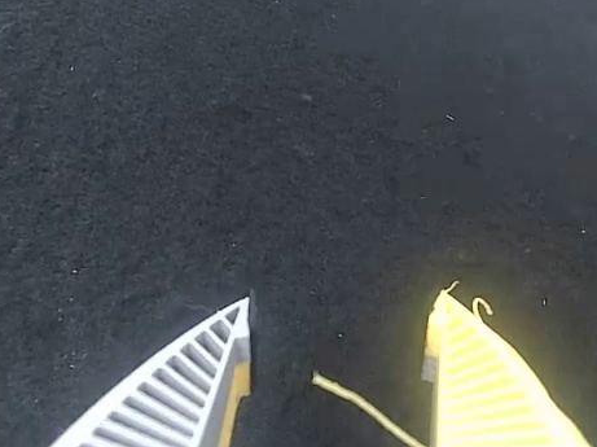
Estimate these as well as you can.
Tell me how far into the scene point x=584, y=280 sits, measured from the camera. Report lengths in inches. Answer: 8.8 in
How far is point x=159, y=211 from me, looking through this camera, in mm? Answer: 207 mm
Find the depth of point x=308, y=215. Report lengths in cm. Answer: 21.7 cm
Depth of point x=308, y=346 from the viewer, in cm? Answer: 19.2 cm
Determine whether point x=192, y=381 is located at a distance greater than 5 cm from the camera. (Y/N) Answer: Y
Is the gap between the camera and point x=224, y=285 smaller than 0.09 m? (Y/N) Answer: N
